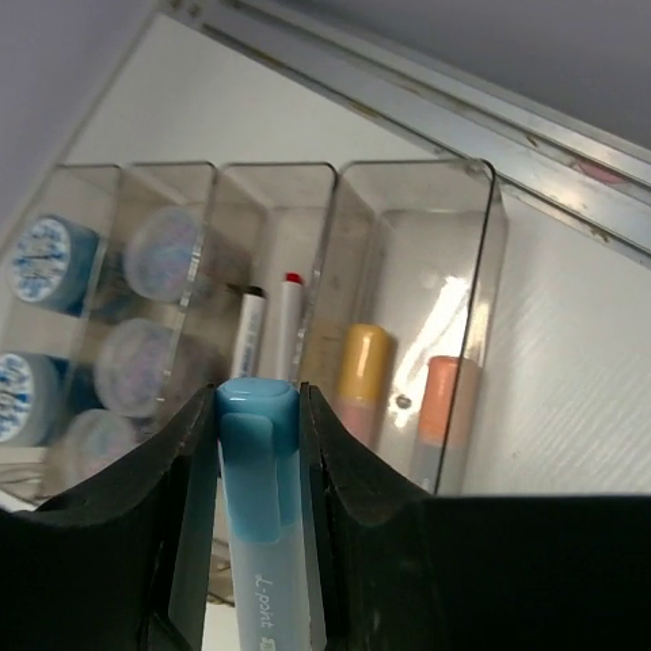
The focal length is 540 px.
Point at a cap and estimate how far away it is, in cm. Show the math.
Pixel: (368, 349)
Endpoints: (360, 400), (372, 325)
Apparent size = √((372 - 360)² + (400 - 325)²) = 76 px
Real size ≈ 4.1 cm
Depth = focal length · real size / apparent size = 540 · 4.1 / 76 = 29.1 cm
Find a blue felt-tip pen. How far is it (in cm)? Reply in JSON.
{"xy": [257, 410], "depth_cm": 13.5}
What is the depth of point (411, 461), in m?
0.274
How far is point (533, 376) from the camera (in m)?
0.270
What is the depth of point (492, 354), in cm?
28.1
